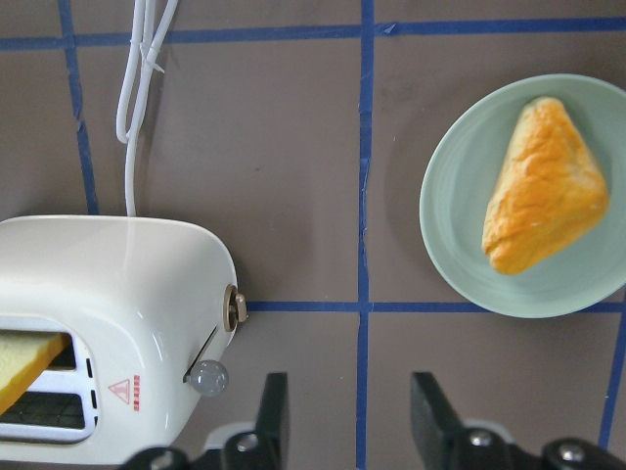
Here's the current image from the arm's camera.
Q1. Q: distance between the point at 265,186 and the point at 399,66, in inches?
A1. 5.9 inches

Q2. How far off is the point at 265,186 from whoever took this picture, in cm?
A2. 39.7 centimeters

